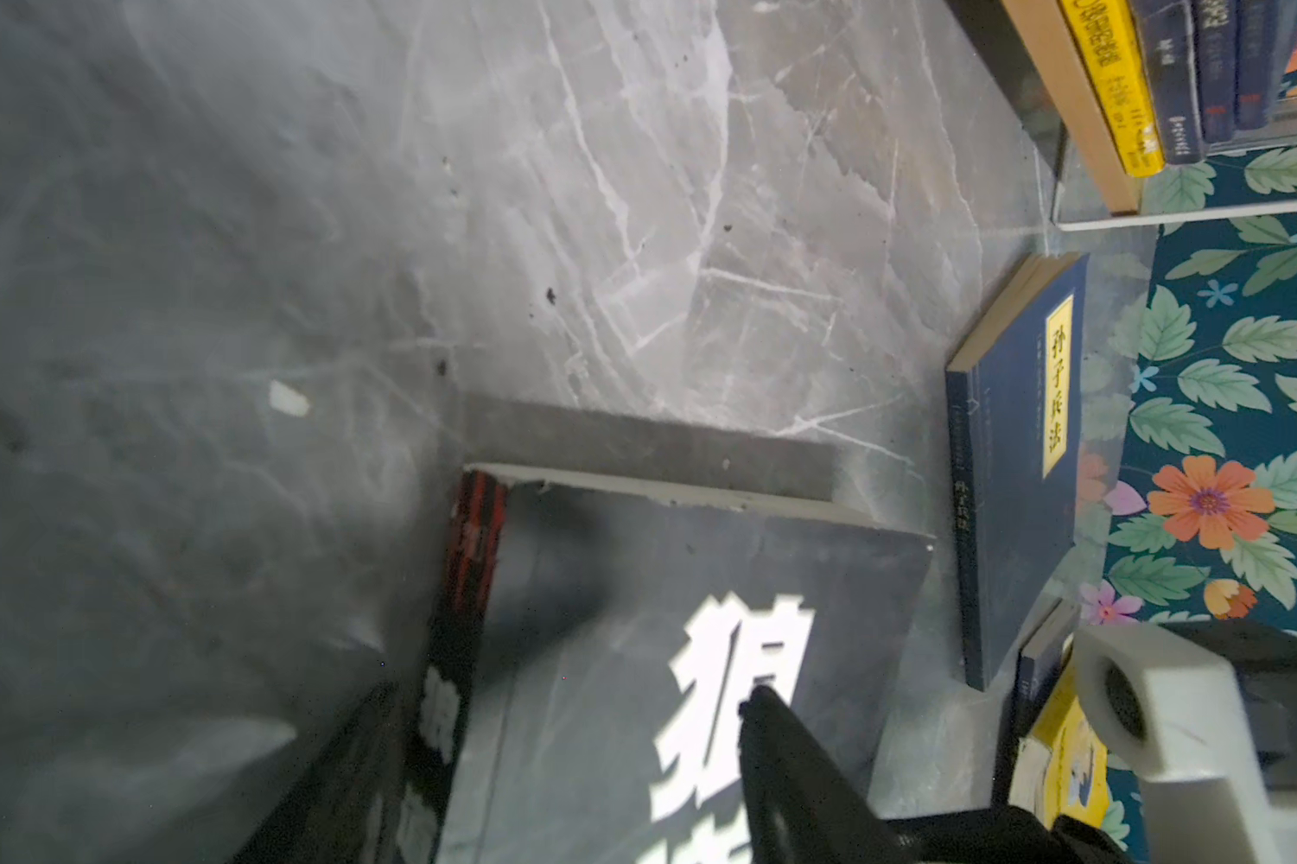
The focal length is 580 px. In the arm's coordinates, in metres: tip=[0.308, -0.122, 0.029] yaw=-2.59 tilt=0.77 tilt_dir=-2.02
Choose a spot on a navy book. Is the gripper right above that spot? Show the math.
Navy book: pixel (1010, 374)
Going straight down, the gripper lands at: (551, 709)
Gap right in the picture ≈ 0.274 m
Gap up in the picture ≈ 0.043 m
Picture right, in the arm's axes = (cos(yaw), sin(yaw)) = (cos(-2.59), sin(-2.59)) = (-0.852, -0.524)
Picture up, in the arm's axes = (-sin(yaw), cos(yaw)) = (0.524, -0.852)
Move = gap right × picture right + gap up × picture up = 0.274 × (-0.852, -0.524) + 0.043 × (0.524, -0.852) = (-0.211, -0.180) m
Target = tip + move = (0.308, -0.122) + (-0.211, -0.180) = (0.097, -0.302) m
Length of the move = √((-0.211)² + (-0.180)²) = 0.277 m
Lined up (within 0.02 m)? 0.277 ≥ 0.02, so no
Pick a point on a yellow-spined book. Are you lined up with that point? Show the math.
Yellow-spined book: pixel (1103, 0)
Going straight down, the gripper lands at: (551, 709)
Gap right in the picture ≈ 0.179 m
Gap up in the picture ≈ 0.151 m
Picture right, in the arm's axes = (cos(yaw), sin(yaw)) = (cos(-2.59), sin(-2.59)) = (-0.852, -0.524)
Picture up, in the arm's axes = (-sin(yaw), cos(yaw)) = (0.524, -0.852)
Move = gap right × picture right + gap up × picture up = 0.179 × (-0.852, -0.524) + 0.151 × (0.524, -0.852) = (-0.073, -0.222) m
Target = tip + move = (0.308, -0.122) + (-0.073, -0.222) = (0.235, -0.344) m
Length of the move = √((-0.073)² + (-0.222)²) = 0.234 m
Lined up (within 0.02 m)? 0.234 ≥ 0.02, so no
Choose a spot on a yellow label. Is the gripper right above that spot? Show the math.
Yellow label: pixel (1056, 334)
Going straight down, the gripper lands at: (551, 709)
Gap right in the picture ≈ 0.329 m
Gap up in the picture ≈ 0.060 m
Picture right, in the arm's axes = (cos(yaw), sin(yaw)) = (cos(-2.59), sin(-2.59)) = (-0.852, -0.524)
Picture up, in the arm's axes = (-sin(yaw), cos(yaw)) = (0.524, -0.852)
Move = gap right × picture right + gap up × picture up = 0.329 × (-0.852, -0.524) + 0.060 × (0.524, -0.852) = (-0.249, -0.224) m
Target = tip + move = (0.308, -0.122) + (-0.249, -0.224) = (0.059, -0.346) m
Length of the move = √((-0.249)² + (-0.224)²) = 0.335 m
Lined up (within 0.02 m)? 0.335 ≥ 0.02, so no
